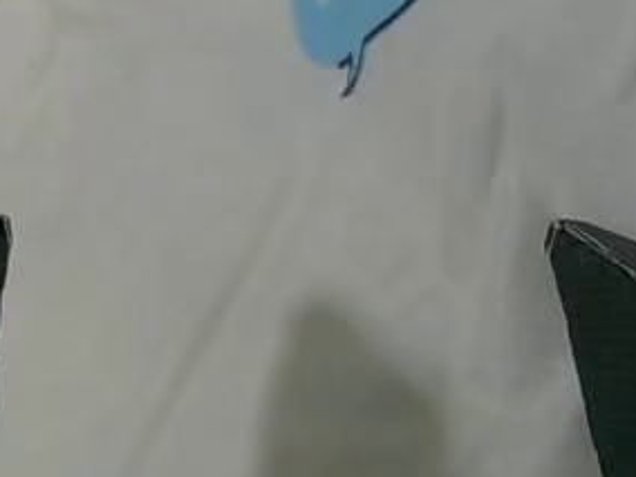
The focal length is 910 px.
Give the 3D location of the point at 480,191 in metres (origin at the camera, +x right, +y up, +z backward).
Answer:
(0.023, 0.007, -0.132)

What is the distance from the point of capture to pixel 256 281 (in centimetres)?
15.2

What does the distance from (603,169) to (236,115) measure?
0.075 m

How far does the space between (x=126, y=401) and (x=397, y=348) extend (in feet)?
0.155

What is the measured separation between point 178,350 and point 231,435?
1.9 cm

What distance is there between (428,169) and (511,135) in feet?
0.049

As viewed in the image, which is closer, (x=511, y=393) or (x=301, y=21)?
(x=511, y=393)

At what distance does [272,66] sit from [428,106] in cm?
4.4

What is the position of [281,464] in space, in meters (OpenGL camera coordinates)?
(-0.006, -0.032, -0.137)

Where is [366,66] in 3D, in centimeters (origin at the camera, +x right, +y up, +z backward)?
(0.8, 3.0, -15.8)

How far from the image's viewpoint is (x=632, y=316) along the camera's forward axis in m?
0.099

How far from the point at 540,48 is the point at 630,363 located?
0.048 metres

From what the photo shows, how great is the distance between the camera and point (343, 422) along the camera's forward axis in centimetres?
13.6

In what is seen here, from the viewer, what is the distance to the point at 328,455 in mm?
135

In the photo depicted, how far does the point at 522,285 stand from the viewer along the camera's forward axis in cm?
12.4

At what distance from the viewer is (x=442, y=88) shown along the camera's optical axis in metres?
0.141

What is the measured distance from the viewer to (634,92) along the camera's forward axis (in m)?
0.118

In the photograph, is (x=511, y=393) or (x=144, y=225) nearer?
(x=511, y=393)

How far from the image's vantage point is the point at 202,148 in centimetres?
17.2

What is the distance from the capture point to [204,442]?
143 mm
